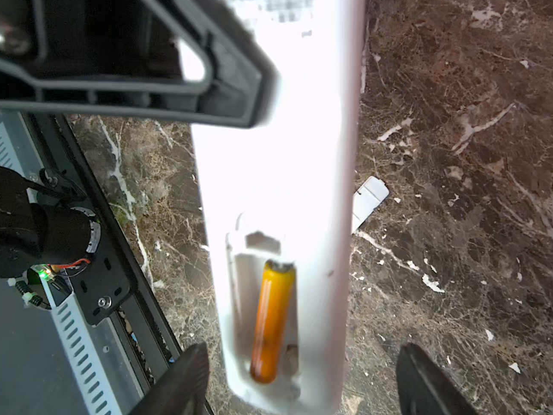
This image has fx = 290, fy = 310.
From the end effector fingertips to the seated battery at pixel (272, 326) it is 13 millimetres.
